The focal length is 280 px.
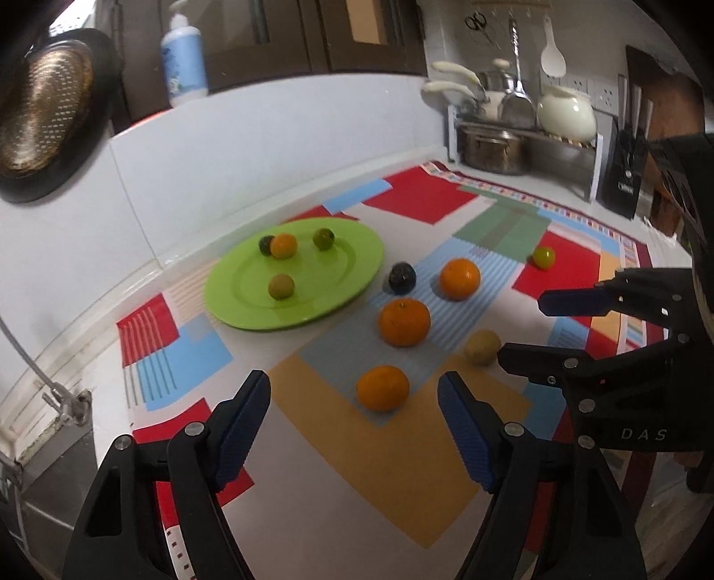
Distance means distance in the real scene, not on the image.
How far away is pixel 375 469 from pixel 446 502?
0.05 meters

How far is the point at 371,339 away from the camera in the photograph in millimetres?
233

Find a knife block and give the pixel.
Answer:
[623,179]

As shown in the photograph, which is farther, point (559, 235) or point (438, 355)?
point (559, 235)

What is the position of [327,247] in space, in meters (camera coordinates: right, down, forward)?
(-0.033, -0.070, 0.343)

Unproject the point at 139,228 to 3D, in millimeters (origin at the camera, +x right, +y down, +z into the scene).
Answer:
(-284, -99, 272)

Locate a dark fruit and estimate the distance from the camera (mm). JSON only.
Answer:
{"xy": [402, 277], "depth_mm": 256}

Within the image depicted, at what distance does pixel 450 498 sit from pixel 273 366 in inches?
6.77

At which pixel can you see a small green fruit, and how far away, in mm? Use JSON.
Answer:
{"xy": [543, 257], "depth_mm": 260}

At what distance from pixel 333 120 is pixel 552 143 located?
638mm

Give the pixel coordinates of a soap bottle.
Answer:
(184, 67)

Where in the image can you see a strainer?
[45, 112]

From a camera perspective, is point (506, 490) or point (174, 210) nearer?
point (506, 490)

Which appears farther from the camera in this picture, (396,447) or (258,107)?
(258,107)

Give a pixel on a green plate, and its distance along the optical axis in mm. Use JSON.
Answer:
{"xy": [357, 263], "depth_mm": 301}

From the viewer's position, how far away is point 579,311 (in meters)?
0.13

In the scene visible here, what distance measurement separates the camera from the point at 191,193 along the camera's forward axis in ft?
1.00

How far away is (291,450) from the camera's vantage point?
6.53 inches

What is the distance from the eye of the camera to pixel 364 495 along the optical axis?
0.14 m

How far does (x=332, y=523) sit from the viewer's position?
0.12 metres

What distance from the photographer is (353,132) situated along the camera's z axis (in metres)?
0.44

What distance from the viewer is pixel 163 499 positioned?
12.3 centimetres

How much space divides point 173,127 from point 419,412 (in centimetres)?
41.5
